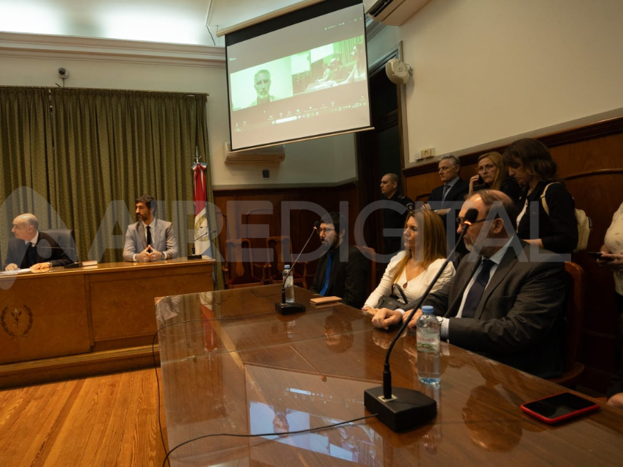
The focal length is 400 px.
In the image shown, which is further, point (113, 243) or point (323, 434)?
point (113, 243)

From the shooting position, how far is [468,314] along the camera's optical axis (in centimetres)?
161

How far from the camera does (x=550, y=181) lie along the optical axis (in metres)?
2.20

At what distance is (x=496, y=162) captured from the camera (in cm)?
272

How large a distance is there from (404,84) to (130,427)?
3.76 meters

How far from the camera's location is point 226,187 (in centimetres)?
568

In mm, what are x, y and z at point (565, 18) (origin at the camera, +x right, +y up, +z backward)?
(1531, 1308, -2570)

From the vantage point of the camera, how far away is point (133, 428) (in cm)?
211

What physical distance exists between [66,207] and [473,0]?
4.88 meters

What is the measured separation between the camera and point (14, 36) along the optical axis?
179 inches

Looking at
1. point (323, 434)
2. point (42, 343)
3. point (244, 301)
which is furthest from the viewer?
point (42, 343)

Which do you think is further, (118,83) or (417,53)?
(118,83)

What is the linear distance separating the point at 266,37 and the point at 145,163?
2.24m

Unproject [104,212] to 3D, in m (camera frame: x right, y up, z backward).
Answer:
(-2.70, 0.28, -5.04)

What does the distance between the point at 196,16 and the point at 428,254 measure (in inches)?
177

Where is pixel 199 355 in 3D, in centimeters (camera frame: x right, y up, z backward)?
(-38, -41, -132)

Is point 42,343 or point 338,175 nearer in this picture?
point 42,343

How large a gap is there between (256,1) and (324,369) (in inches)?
187

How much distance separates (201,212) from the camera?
5.35 meters

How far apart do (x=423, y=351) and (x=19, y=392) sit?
9.30 ft

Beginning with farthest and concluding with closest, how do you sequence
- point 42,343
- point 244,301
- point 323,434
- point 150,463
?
point 42,343
point 244,301
point 150,463
point 323,434

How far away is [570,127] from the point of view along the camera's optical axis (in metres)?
2.56

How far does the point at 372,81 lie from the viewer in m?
5.07
